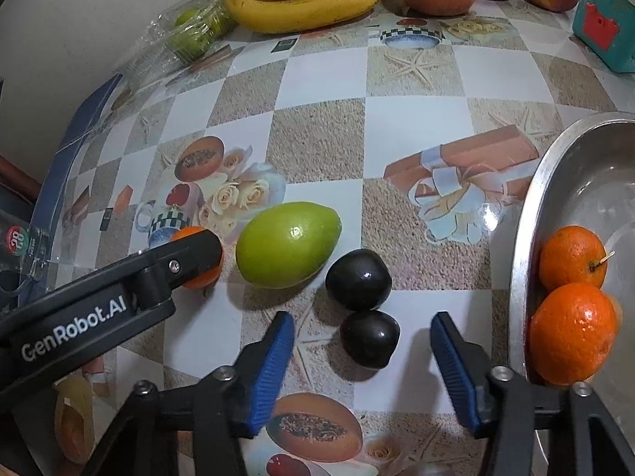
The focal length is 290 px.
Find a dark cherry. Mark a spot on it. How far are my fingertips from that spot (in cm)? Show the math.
Where the fingertips would meet: at (361, 323), depth ≈ 12.9 cm
Dark cherry: at (370, 335), depth ≈ 11.6 cm
Forward = object depth - fingertip depth = 11.6 - 12.9 = -1.3 cm
Right of the fingertips ≈ 0.3 cm
Down from the fingertips ≈ 0.1 cm
Total distance = sqrt(forward^2 + right^2 + down^2) = sqrt((-1.3)^2 + 0.3^2 + 0.1^2) = 1.3 cm
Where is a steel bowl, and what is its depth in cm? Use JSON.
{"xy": [595, 179], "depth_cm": 12.7}
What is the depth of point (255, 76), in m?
0.208
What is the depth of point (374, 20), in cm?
21.0
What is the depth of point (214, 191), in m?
0.182
